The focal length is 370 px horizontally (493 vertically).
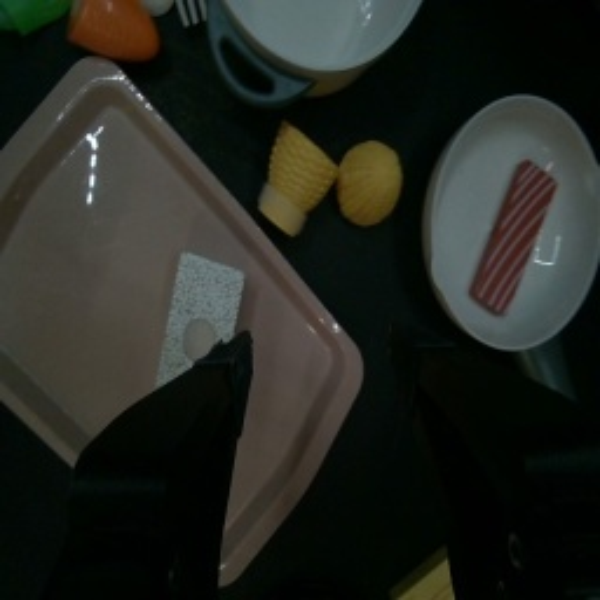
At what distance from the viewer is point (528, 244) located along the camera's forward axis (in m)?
0.25

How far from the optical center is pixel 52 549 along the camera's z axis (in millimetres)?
238

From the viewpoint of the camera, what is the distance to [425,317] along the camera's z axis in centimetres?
26.2

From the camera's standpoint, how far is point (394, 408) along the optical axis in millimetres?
263

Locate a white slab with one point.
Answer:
(209, 308)

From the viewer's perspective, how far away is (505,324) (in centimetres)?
25.3

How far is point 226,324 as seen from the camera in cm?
22.5

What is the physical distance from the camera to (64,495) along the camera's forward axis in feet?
0.77

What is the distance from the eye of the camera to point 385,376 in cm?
26.1
